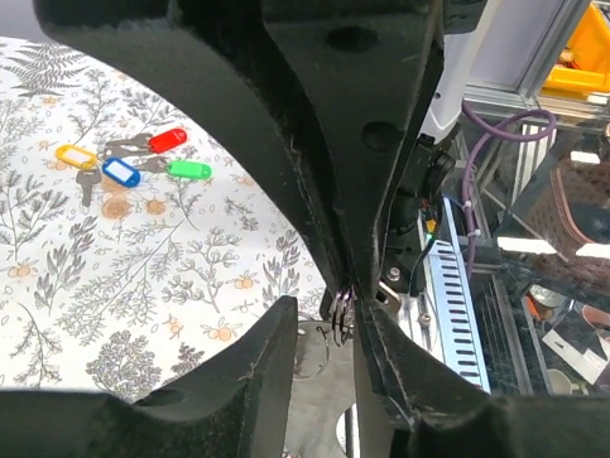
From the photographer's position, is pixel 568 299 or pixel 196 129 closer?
pixel 568 299

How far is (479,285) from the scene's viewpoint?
51.2cm

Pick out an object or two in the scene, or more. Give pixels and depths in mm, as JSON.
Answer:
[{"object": "floral worktop", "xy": [3, 303], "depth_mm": 437}]

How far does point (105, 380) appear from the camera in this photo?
0.403 meters

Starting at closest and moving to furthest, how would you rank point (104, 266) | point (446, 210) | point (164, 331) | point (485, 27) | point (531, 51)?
point (485, 27), point (164, 331), point (104, 266), point (446, 210), point (531, 51)

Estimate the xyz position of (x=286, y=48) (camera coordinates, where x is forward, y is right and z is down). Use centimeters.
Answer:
(6.5, -0.2, -2.3)

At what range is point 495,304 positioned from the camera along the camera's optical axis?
0.498 meters

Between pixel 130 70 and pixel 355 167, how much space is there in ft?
0.153

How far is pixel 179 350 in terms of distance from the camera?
16.81 inches

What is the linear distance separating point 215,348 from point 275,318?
33.0 centimetres

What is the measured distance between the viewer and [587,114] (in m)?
0.762

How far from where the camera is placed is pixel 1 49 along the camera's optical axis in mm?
670

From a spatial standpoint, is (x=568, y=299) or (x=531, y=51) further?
(x=531, y=51)

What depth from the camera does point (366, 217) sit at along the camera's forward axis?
11.8 cm

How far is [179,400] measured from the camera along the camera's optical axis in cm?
7.1

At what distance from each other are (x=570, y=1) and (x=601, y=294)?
40.4 centimetres

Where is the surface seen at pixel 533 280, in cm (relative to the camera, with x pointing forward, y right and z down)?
(52.7, 25.3, 5.7)

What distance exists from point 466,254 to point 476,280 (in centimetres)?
3.6
